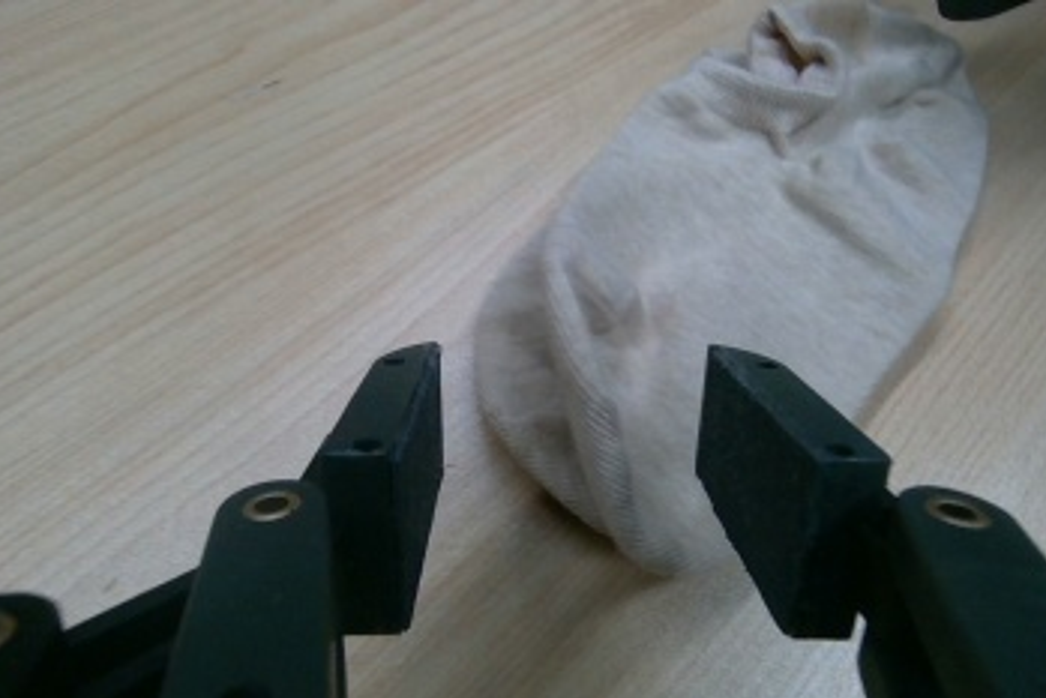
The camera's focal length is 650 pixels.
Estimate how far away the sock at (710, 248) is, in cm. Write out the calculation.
Actual size ≈ 8.9 cm
Endpoints: (594, 166), (893, 377)
Size in the image = √((893 − 594)² + (377 − 166)²) = 366 px
Distance from the camera = focal length × actual size ÷ size in the image = 650 × 8.9 ÷ 366 = 15.8 cm
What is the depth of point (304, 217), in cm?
16.9
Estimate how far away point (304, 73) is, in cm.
19.8
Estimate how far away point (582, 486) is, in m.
0.12
